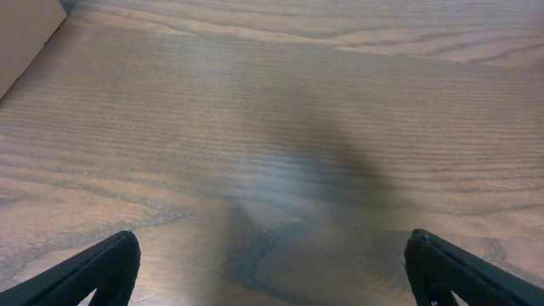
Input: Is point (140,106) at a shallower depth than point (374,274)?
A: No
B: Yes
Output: A
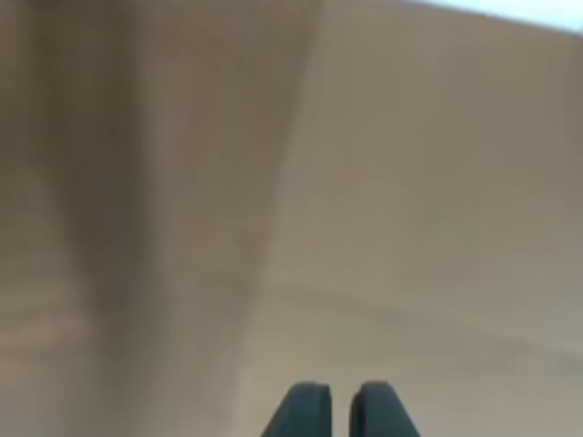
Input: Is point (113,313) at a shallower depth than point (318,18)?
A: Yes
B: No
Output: A
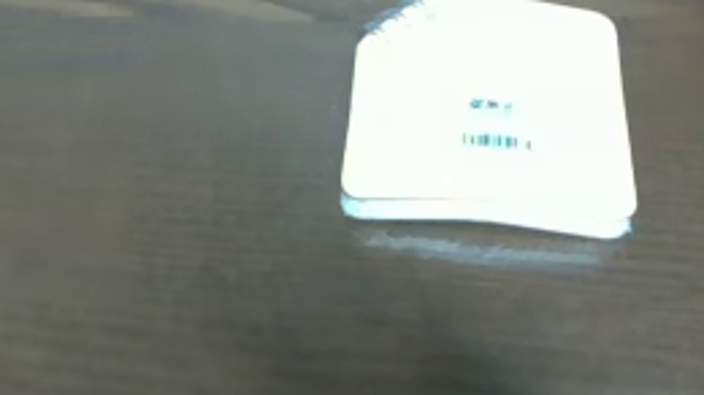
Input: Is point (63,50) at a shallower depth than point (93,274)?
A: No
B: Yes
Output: A
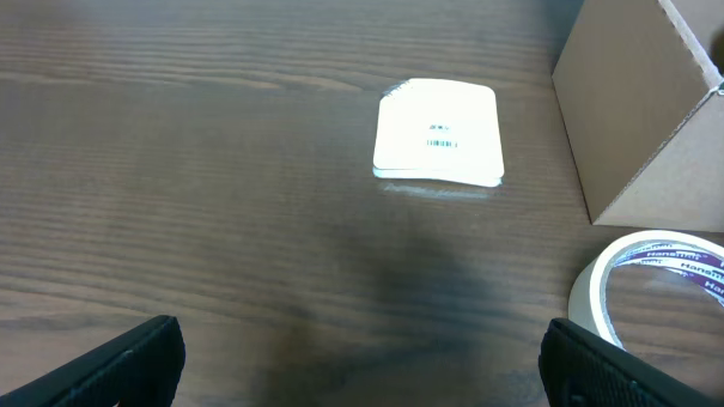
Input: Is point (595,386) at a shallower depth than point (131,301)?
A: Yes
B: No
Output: A
